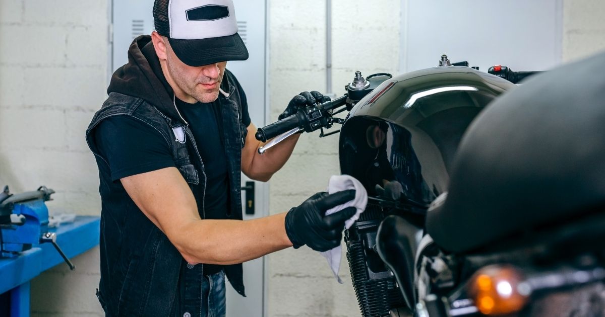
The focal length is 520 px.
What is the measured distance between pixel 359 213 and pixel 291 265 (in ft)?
5.20

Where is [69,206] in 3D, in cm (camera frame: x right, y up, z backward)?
(-106, -22, -233)

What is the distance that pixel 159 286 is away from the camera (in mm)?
1286

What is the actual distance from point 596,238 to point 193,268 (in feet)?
3.63

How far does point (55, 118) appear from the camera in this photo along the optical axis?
2305 mm

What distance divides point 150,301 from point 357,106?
78 centimetres

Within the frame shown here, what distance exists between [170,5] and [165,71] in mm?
192

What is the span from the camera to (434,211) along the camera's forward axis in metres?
0.50

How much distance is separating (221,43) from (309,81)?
1.06 m

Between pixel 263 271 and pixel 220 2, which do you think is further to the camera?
pixel 263 271

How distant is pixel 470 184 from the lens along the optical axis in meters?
0.42

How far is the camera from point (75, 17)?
228cm

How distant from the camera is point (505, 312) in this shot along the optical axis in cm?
38

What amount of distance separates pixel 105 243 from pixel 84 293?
119cm

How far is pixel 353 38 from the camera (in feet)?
7.30

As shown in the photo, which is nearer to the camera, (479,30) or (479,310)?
(479,310)

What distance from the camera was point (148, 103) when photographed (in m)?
1.24

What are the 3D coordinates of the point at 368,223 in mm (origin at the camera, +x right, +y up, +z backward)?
(109, -107, -853)

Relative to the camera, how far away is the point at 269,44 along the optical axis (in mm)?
2246

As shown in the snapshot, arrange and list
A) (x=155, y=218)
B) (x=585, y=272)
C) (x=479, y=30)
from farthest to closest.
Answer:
1. (x=479, y=30)
2. (x=155, y=218)
3. (x=585, y=272)

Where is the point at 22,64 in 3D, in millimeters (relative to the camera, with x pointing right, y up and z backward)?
(-1249, 419, -2299)

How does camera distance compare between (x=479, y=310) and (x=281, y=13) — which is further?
(x=281, y=13)

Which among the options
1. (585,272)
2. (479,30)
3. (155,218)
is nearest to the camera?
(585,272)
